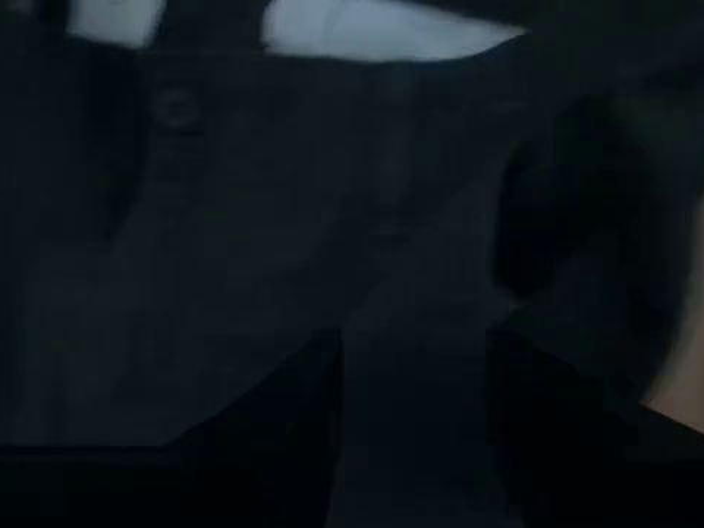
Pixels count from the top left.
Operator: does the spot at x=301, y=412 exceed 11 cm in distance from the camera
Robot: Nope
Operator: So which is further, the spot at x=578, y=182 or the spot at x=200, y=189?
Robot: The spot at x=200, y=189
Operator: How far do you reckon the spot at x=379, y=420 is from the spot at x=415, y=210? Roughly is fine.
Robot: 8 cm
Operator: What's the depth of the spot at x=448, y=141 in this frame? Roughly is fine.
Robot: 18 cm
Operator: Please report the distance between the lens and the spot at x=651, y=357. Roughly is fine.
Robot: 16 cm
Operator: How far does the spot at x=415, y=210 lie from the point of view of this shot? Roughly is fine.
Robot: 18 cm
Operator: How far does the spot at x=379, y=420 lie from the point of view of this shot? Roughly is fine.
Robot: 18 cm
